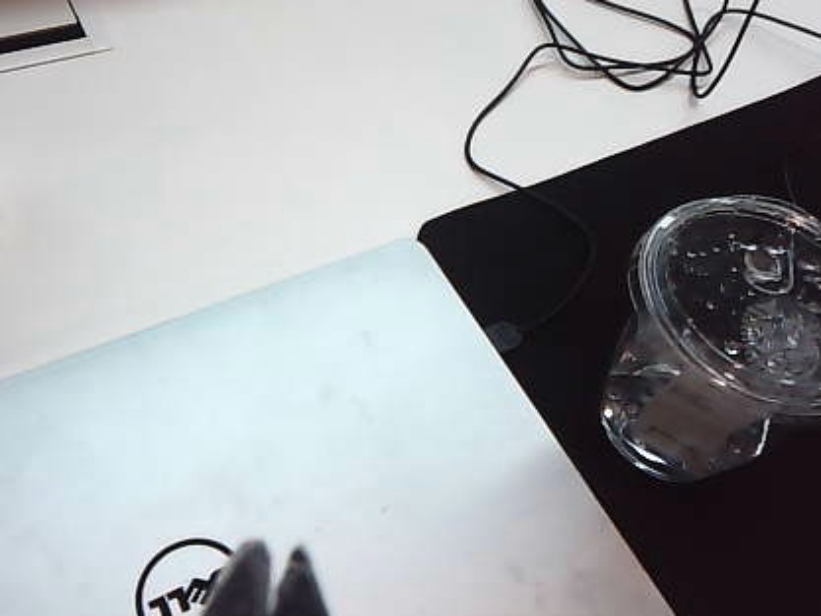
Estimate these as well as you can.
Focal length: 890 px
gripper lateral delta to the laptop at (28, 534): left by 0.118 meters
the round Dell logo L/R of the gripper: left
the laptop approach-axis distance ahead of gripper: 0.173 meters
